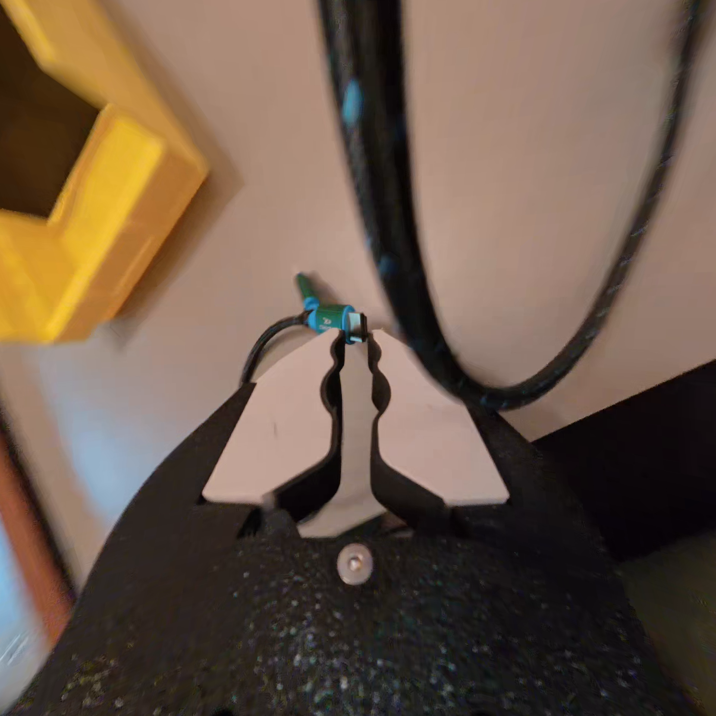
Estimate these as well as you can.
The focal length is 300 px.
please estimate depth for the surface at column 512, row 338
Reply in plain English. That's 16.9 cm.
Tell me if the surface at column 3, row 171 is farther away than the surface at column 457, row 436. yes
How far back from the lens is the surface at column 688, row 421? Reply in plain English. It's about 15.8 cm away.
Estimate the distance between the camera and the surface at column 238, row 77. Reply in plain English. The depth is 22.0 cm.
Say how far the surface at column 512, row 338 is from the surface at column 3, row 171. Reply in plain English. Approximately 43.9 cm.
